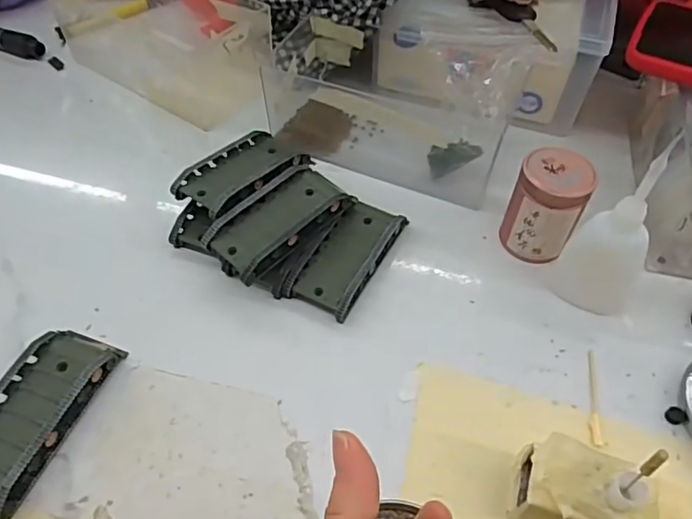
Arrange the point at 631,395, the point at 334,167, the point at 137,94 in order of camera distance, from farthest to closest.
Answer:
the point at 137,94 > the point at 334,167 > the point at 631,395

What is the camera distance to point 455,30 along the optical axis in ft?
1.330

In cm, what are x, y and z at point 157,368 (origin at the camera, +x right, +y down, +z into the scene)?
(-10.9, 6.3, 32.2)

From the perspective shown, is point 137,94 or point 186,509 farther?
point 137,94

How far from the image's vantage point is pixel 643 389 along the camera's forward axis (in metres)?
0.319

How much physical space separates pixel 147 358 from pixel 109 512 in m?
0.084

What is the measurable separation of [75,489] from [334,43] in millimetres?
363

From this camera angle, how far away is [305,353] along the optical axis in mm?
331

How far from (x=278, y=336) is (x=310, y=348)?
0.022 metres

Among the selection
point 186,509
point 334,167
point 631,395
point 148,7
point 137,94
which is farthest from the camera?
point 148,7

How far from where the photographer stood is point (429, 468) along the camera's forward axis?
11.42 inches

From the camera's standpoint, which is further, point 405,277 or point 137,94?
point 137,94

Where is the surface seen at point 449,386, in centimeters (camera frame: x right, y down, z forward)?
(5.9, 7.3, 32.0)

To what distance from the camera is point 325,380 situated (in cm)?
32.0

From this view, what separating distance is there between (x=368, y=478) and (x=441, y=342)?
0.516 feet

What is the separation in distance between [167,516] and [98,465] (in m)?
0.048

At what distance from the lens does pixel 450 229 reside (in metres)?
0.396

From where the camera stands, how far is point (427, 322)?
1.132 feet

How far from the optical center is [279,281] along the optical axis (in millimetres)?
348

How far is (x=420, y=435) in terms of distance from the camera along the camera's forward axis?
301 millimetres

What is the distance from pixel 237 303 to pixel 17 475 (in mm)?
145

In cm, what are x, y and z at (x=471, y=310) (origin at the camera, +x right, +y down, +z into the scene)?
(7.9, 3.2, 35.1)

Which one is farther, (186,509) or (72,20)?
(72,20)
